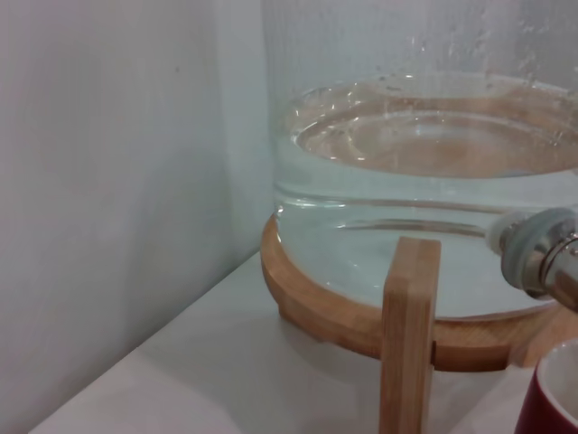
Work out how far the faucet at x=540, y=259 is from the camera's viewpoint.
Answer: Maybe 181 millimeters.
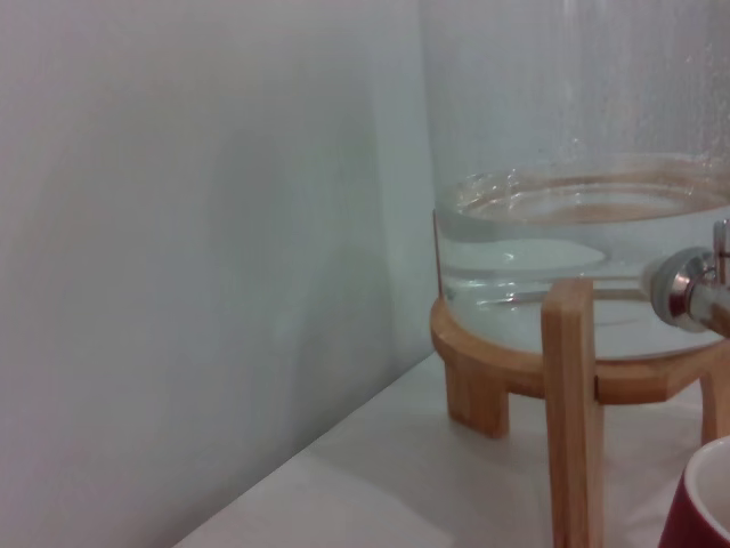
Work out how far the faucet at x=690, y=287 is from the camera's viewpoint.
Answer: Maybe 258 millimeters.
